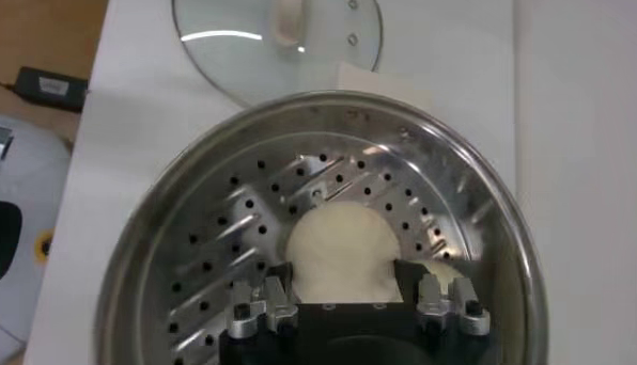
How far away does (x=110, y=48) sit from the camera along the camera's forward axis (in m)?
0.42

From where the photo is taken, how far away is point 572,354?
490 mm

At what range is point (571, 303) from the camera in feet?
1.66

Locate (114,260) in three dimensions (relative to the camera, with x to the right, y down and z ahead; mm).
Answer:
(-110, 42, 192)

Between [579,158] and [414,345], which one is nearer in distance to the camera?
[414,345]

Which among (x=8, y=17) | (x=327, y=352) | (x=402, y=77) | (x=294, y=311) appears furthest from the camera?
(x=8, y=17)

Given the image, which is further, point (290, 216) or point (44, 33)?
point (44, 33)

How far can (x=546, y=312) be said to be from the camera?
0.25 metres

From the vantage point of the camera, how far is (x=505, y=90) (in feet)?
1.84

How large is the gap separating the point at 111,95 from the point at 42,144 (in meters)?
0.59

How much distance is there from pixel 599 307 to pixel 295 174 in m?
0.53

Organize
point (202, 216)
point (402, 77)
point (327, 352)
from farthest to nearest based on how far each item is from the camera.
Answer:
point (402, 77), point (202, 216), point (327, 352)

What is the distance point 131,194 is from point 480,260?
36.9 centimetres

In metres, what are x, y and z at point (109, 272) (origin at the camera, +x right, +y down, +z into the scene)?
(-0.112, 0.049, 0.190)

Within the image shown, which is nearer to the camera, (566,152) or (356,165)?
(356,165)

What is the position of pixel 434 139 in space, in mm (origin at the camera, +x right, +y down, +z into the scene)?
(88, -33, 265)

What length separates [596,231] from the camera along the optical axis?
1.768 ft

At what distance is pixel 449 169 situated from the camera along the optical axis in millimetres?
288

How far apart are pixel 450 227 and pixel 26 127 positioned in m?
0.99

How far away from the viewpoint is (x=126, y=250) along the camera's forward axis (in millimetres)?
196

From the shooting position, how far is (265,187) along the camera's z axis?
0.957 feet

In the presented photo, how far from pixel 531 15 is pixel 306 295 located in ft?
2.09

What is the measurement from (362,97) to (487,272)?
182 mm
